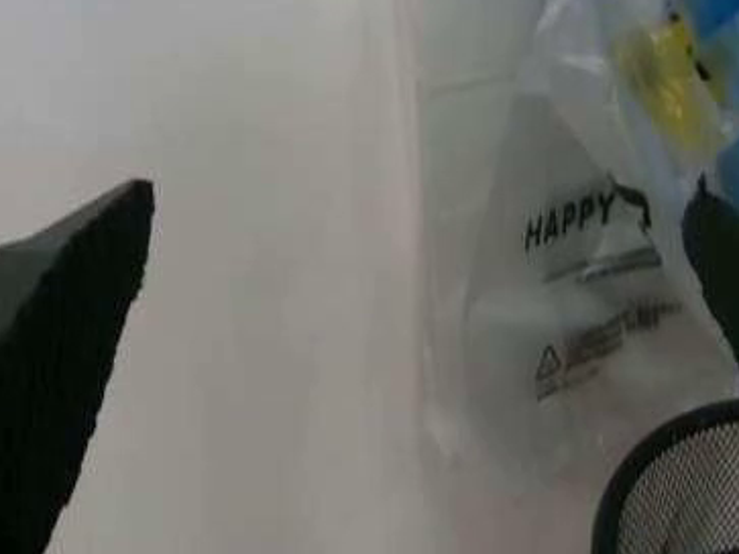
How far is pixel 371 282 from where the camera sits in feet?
1.395

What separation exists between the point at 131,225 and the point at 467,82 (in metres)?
0.278

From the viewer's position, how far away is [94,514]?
0.436 m

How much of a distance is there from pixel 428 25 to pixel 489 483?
0.833 feet

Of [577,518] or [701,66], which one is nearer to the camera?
[701,66]

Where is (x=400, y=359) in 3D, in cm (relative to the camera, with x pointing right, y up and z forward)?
(1.9, -4.0, 44.4)

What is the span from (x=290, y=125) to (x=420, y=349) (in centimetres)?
14.2

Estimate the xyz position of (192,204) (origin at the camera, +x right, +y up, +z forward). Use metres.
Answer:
(-0.107, 0.033, 0.391)

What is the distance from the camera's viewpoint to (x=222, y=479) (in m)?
0.446

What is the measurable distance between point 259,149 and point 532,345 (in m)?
0.190

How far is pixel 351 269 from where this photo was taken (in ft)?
1.382

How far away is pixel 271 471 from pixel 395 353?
0.338ft

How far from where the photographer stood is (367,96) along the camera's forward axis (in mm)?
391

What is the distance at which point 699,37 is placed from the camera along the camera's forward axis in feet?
1.200

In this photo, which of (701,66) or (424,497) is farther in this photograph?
(424,497)

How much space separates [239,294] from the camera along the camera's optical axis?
16.21 inches

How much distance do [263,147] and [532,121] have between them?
0.159m

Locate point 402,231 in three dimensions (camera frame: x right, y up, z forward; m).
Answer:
(0.020, 0.022, 0.418)

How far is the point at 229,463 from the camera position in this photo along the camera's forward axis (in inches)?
17.45

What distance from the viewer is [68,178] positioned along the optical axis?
0.373m
